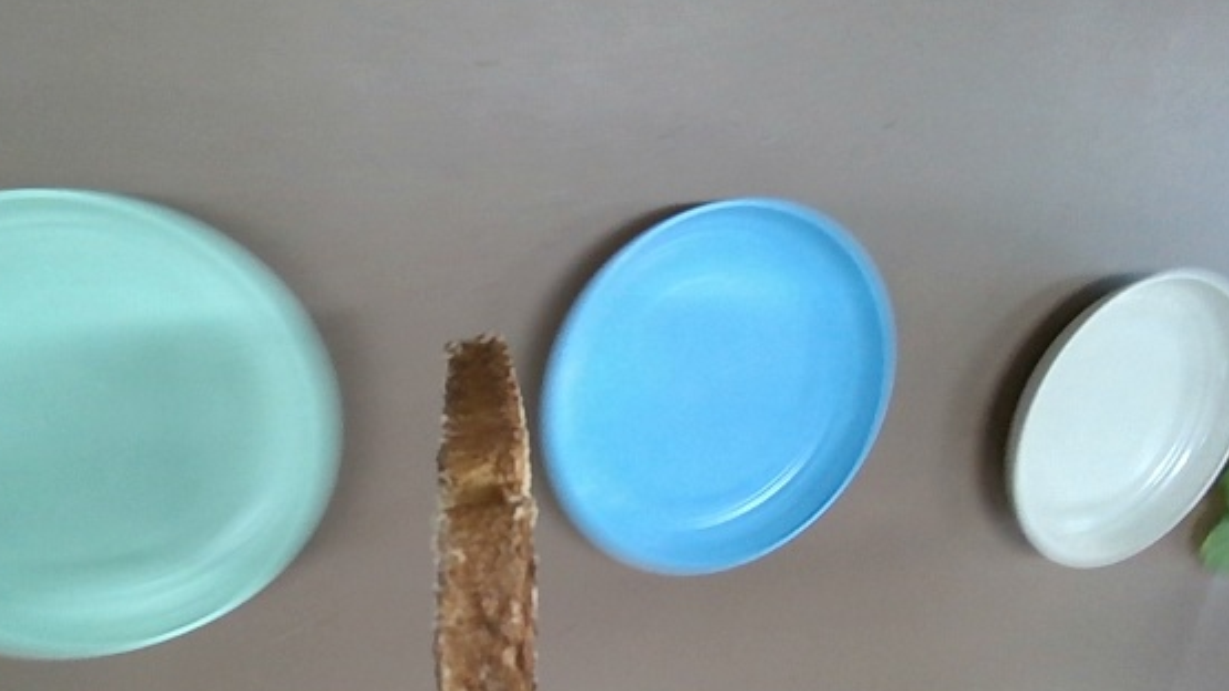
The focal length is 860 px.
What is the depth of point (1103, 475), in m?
0.586
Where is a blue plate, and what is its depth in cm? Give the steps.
Pixel: (718, 386)
Opposite edges: (578, 525), (858, 245)
Size in pixels = √((858 - 578)² + (525 - 245)²) = 396 px
True size ≈ 20.3 cm
Distance from the camera = focal length · true size / size in pixels = 860 · 20.3 / 396 = 44.1 cm
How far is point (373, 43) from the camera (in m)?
0.358
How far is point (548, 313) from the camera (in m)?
0.422
